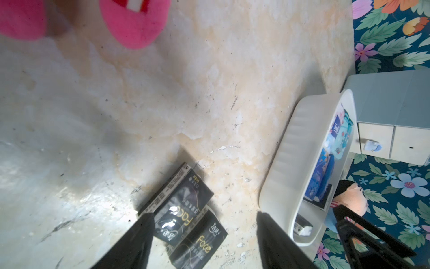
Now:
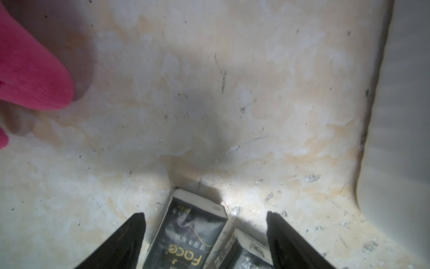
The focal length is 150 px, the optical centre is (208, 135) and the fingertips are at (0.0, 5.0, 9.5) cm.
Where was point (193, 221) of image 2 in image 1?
[198, 190]
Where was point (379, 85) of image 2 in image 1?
[282, 141]
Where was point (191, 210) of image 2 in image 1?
[199, 181]
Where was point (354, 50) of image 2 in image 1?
[280, 120]
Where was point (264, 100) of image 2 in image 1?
[246, 125]
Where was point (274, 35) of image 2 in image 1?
[261, 93]
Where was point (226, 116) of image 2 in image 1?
[227, 125]
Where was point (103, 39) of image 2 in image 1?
[181, 18]
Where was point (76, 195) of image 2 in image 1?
[78, 139]
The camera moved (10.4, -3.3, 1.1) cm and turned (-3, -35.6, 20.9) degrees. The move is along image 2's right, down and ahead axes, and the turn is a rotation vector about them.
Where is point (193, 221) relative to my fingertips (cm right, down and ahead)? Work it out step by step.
In image 1: (198, 190)
Lens distortion: small
Without the rotation = (198, 190) rotated by (3, 35.6, -20.9) degrees = (323, 173)
Parallax in x = 323 - 193 = 130 px
Pixels from centre = 323 - 208 = 115 px
Depth = (focal length * move right - pixels from centre * move ahead) / parallax = (150 * 10.4 - 115 * 1.1) / 130 = (1560 - 126.5) / 130 = 1433.5 / 130 = 11.0 cm
Right of the camera: about -1.1 cm
Down from the camera: about 5.9 cm
Offset = (right, down, depth) - fingertips = (-1.1, 5.9, 11.0) - (0.0, 5.0, 9.5) = (-1.1, 0.9, 1.5) cm
Would closing now pinch that exact spot? maybe
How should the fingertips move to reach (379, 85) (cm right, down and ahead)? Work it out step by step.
In image 1: (282, 141)
Lens distortion: small
Without the rotation = (282, 141) rotated by (3, 35.6, -20.9) degrees = (477, 56)
Parallax in x = 477 - 379 = 98 px
Pixels from centre = 477 - 208 = 269 px
Depth = (focal length * move right - pixels from centre * move ahead) / parallax = (150 * 10.4 - 269 * 1.1) / 98 = (1560 - 295.9) / 98 = 1264.1 / 98 = 12.9 cm
Right of the camera: about 14.8 cm
Down from the camera: about -4.0 cm
Offset = (right, down, depth) - fingertips = (14.8, -4.0, 12.9) - (0.0, 5.0, 9.5) = (14.8, -9.0, 3.4) cm
Would closing now pinch that exact spot? no
